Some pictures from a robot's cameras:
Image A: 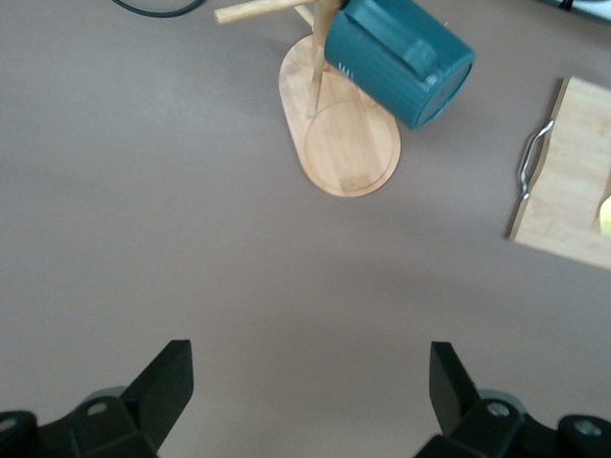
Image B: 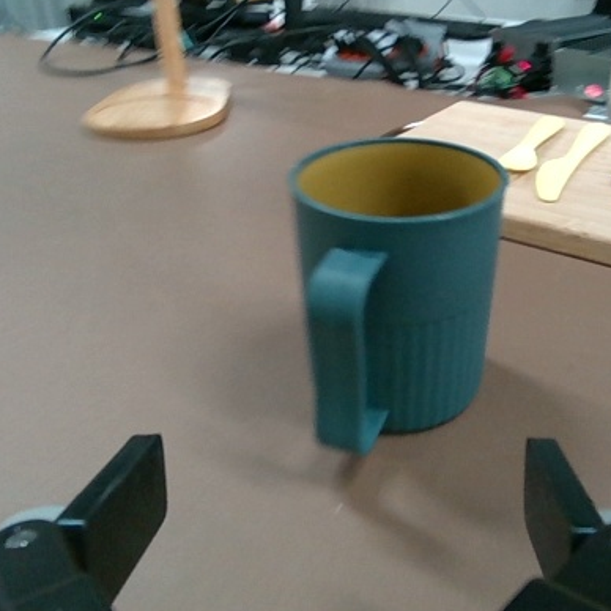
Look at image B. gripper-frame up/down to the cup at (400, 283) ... up: 0.045 m
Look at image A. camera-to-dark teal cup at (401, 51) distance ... 0.272 m
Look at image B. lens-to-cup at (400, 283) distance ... 0.204 m
